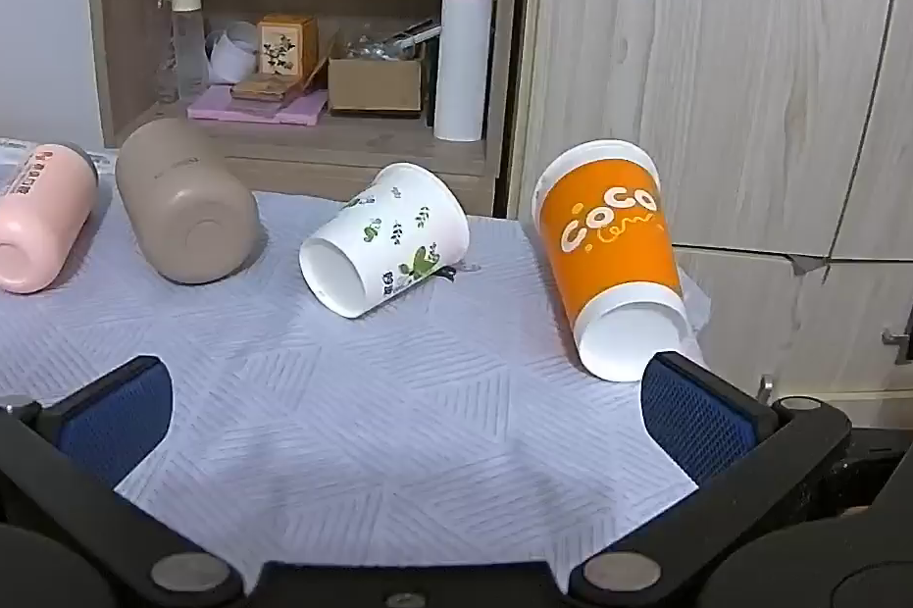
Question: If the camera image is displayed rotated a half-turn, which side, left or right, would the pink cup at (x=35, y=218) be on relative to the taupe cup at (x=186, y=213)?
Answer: right

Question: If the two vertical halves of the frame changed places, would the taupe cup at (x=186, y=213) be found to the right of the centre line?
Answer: yes

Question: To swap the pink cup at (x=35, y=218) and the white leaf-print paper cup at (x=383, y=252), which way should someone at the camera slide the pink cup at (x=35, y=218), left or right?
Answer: right

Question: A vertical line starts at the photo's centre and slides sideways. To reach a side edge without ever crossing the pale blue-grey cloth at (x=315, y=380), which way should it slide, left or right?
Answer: right

